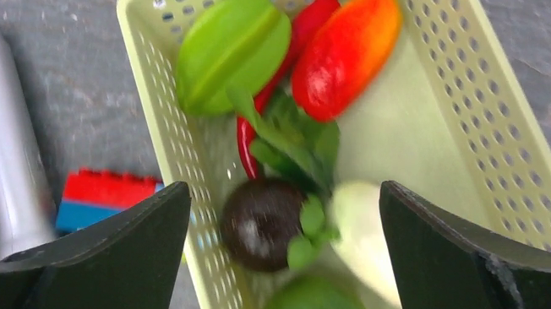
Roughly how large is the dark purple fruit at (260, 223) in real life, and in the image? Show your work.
Actual size ≈ 5.7 cm
Edges: (255, 270), (266, 178)
Size in pixels = sqrt((266 - 255)^2 + (270 - 178)^2) = 93 px
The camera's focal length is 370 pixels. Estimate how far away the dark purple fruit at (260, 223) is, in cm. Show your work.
Depth = focal length * actual size / size in pixels = 370 * 5.7 / 93 = 22.7 cm
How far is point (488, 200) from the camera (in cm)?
27.4
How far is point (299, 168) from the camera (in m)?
0.243
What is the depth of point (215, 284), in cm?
20.5
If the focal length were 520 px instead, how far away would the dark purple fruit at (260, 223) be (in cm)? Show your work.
Depth = focal length * actual size / size in pixels = 520 * 5.7 / 93 = 31.9 cm
